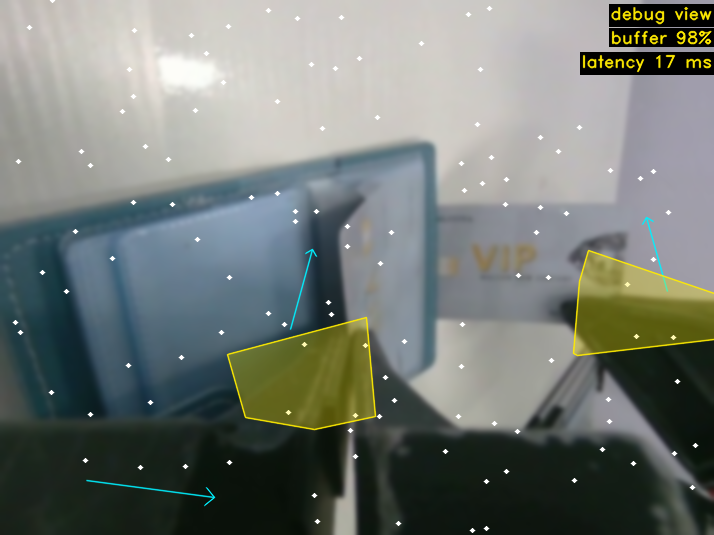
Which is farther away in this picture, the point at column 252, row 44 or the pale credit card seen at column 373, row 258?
The pale credit card seen at column 373, row 258

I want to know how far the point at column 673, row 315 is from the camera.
About 18.8 centimetres

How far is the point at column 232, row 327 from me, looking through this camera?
About 12.7 centimetres

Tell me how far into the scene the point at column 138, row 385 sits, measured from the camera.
About 10.9 centimetres

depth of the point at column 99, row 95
About 10.3 centimetres

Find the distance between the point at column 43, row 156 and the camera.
About 9.7 centimetres

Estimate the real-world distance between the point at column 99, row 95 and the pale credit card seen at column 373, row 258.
About 9.4 centimetres

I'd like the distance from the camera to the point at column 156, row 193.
About 11.6 centimetres

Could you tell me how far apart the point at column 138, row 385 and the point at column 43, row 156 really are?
About 5.2 centimetres

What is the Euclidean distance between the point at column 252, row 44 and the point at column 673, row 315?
About 18.2 centimetres

